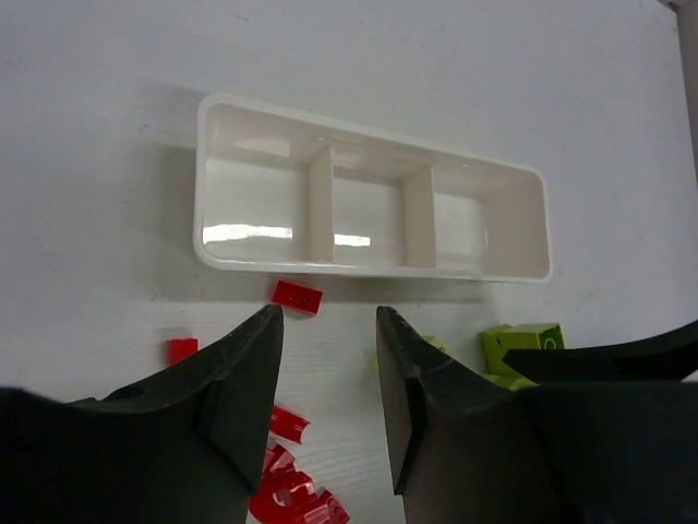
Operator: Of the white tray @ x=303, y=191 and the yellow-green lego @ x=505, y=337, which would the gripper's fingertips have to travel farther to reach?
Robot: yellow-green lego
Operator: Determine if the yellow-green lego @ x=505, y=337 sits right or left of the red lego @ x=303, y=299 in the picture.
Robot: right
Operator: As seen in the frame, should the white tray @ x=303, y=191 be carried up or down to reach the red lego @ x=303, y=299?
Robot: down
